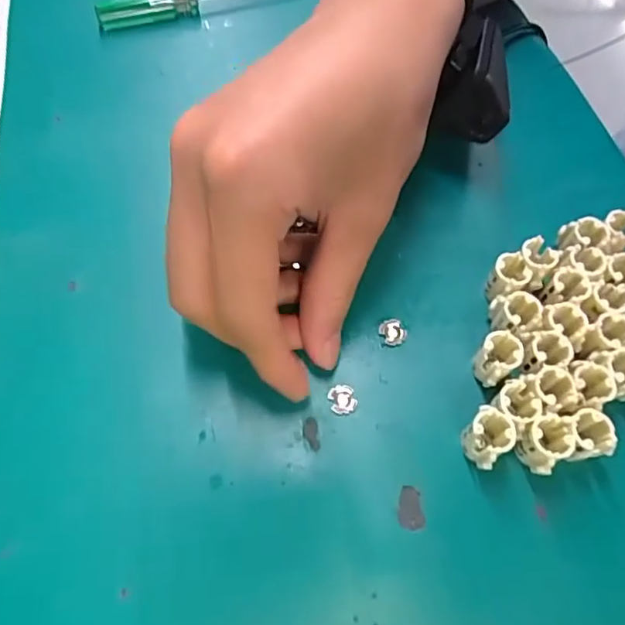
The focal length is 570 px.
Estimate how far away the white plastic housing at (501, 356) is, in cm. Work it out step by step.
Opposite edges: (495, 330), (494, 386)
Real span ≈ 2.1 cm
Span in the image = √((495 − 494)² + (386 − 330)²) = 56 px
Depth = focal length × real span ÷ span in the image = 570 × 2.1 ÷ 56 = 21.4 cm
